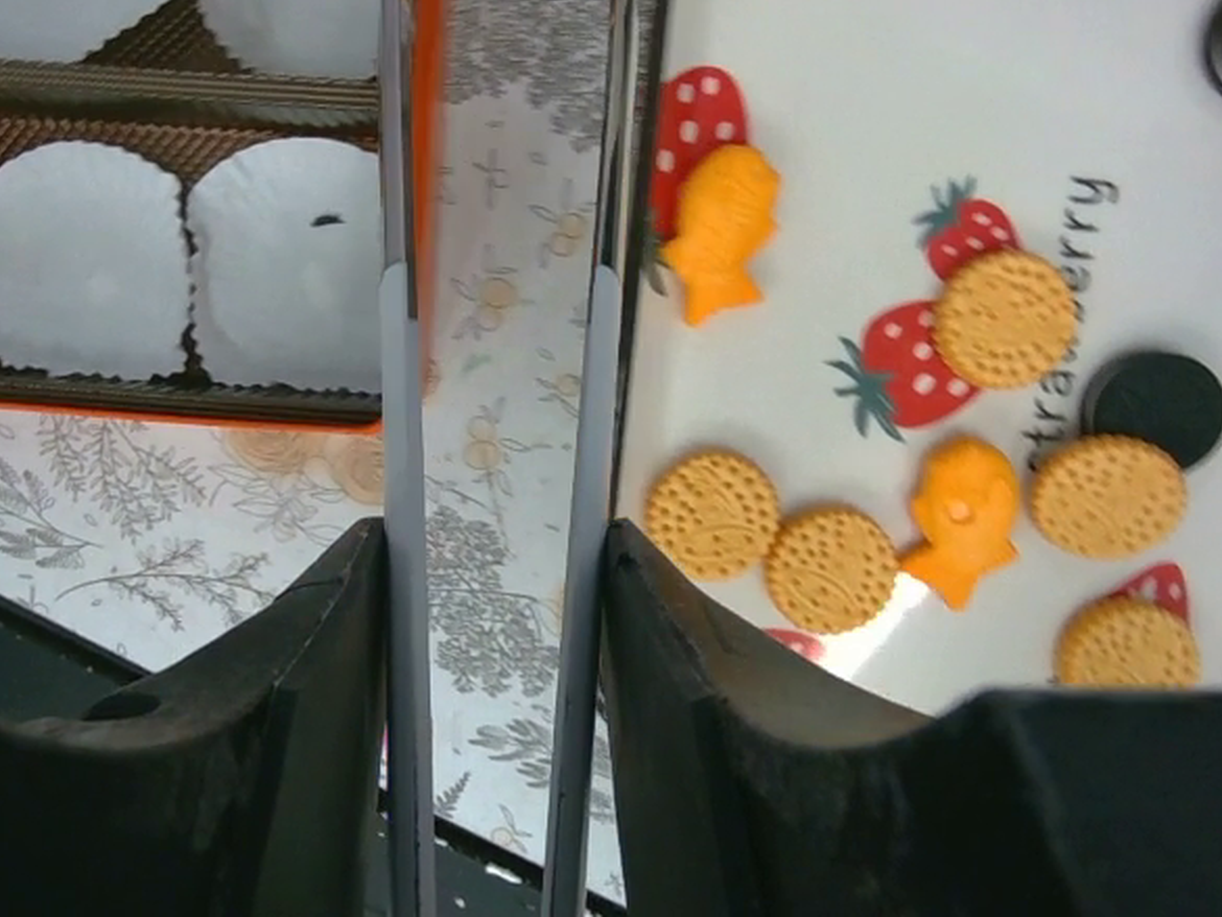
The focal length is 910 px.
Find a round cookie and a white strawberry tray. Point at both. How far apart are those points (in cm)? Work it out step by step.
Round cookie: at (1005, 310), depth ≈ 31.7 cm
White strawberry tray: at (945, 59), depth ≈ 31.8 cm
Offset across the image ≈ 9.1 cm
Depth offset = 31.8 − 31.7 = 0.1 cm
Total distance = √(offset across the image² + depth offset²) = √(9.1² + 0.1²) = 9.1 cm
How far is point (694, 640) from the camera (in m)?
0.091
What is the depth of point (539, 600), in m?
0.351
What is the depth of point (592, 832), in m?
0.360
